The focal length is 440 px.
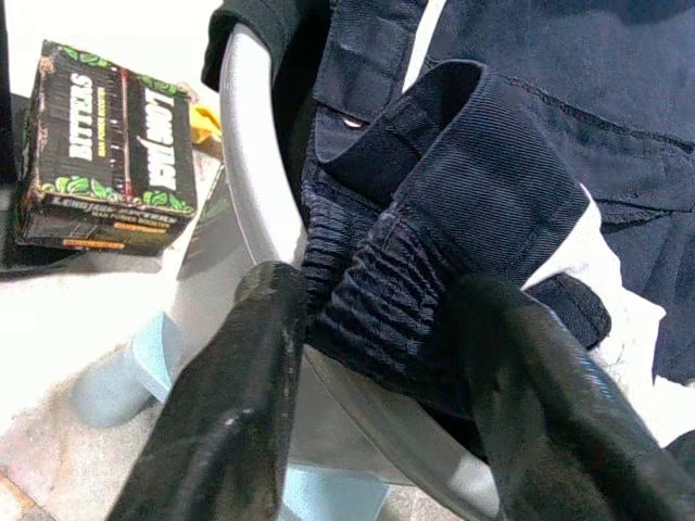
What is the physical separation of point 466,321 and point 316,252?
38mm

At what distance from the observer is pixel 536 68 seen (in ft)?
0.573

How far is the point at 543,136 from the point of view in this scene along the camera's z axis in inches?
3.98

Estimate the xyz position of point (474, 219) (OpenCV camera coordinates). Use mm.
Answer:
(27, -9, 100)

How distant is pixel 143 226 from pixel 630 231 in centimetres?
58.2

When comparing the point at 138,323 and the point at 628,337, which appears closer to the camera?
the point at 628,337

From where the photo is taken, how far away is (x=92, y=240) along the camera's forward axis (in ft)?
1.980

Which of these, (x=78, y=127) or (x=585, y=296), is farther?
(x=78, y=127)

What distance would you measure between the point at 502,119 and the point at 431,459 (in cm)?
8.0

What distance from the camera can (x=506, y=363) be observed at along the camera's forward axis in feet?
0.233

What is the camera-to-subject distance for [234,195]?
0.124 meters

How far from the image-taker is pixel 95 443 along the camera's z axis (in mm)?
563

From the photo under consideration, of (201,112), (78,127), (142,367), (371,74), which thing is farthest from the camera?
(201,112)

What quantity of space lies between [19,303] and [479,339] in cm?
67.4

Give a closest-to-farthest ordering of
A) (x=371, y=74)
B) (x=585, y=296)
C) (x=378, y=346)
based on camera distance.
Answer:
(x=378, y=346)
(x=585, y=296)
(x=371, y=74)

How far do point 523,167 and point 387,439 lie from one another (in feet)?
0.230

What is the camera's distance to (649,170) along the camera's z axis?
184 millimetres

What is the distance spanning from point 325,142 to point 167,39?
3.003 ft

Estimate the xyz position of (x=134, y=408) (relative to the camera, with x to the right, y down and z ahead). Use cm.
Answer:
(-26.4, 17.8, 53.2)

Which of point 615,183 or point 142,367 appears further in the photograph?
point 142,367

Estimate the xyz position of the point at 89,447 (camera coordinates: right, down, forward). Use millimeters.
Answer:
(-334, 236, 558)

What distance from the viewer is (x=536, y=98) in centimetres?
17.2

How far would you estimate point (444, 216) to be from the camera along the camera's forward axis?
0.324 feet
